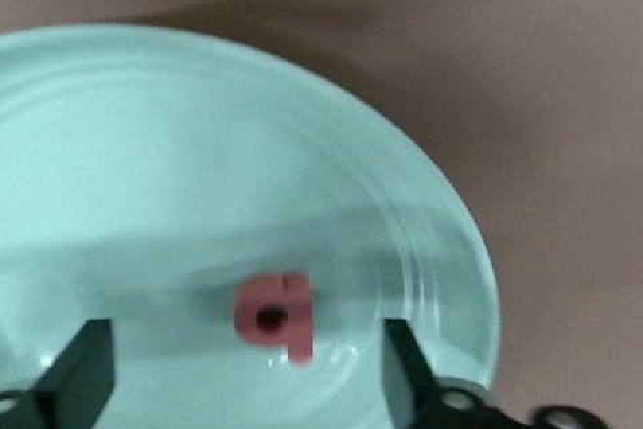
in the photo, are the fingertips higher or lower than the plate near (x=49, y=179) lower
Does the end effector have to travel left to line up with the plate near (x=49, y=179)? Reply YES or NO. YES
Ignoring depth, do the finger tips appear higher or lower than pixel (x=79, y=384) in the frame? higher
